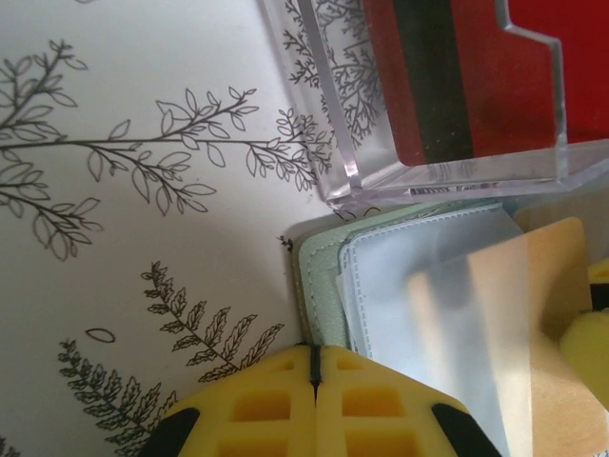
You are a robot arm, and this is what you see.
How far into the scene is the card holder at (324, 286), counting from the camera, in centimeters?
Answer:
9.1cm.
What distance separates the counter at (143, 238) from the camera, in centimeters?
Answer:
7.0cm.
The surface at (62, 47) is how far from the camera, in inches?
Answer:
2.3in.
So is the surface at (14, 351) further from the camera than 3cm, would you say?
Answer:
Yes.
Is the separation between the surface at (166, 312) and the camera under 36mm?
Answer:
No.
